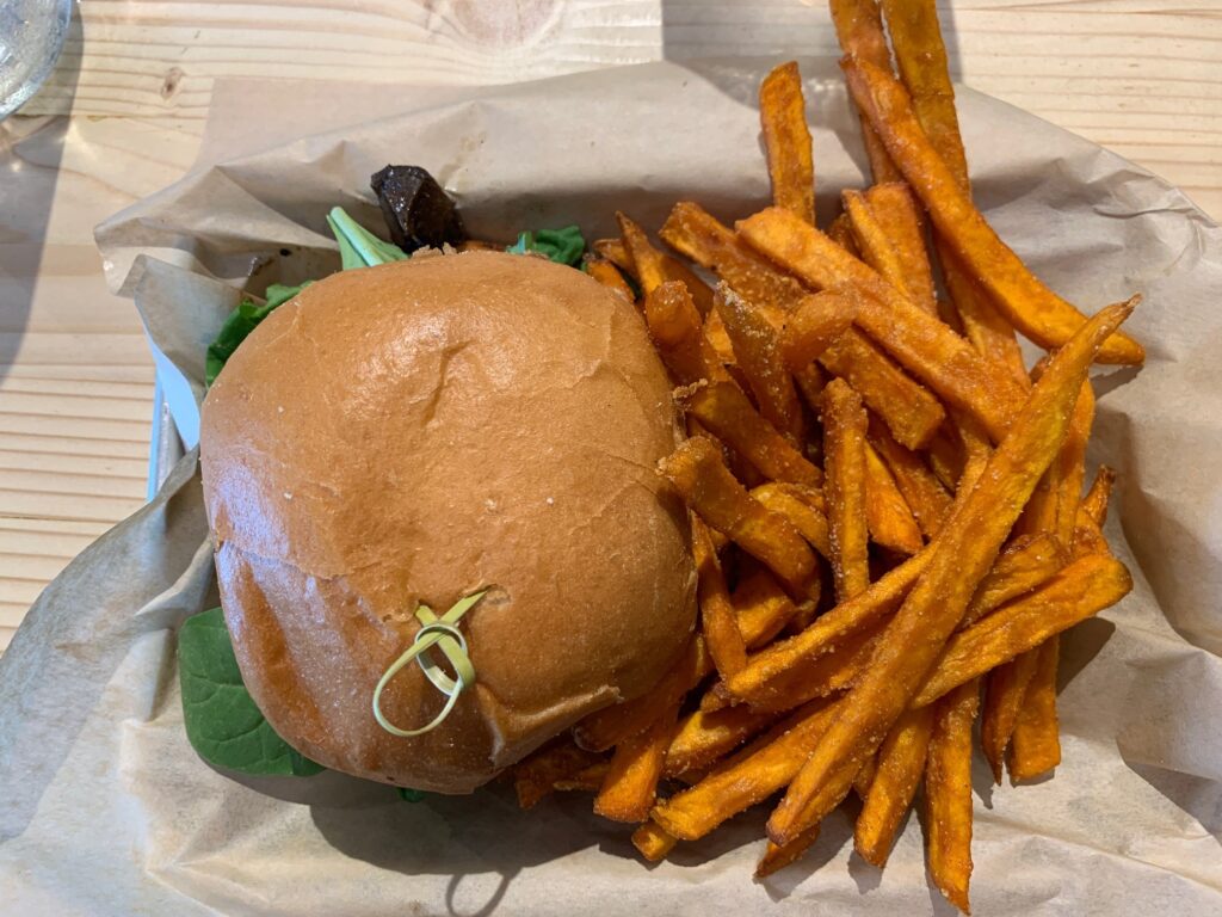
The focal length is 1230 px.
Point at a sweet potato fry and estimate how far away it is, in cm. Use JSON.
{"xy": [949, 578], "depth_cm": 25.3}
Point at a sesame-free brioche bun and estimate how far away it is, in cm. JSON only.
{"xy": [446, 509], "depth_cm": 24.2}
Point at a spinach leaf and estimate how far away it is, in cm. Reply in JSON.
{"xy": [227, 706], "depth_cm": 29.0}
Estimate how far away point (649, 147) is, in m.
0.326
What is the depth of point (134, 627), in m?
0.302
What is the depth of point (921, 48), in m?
0.298
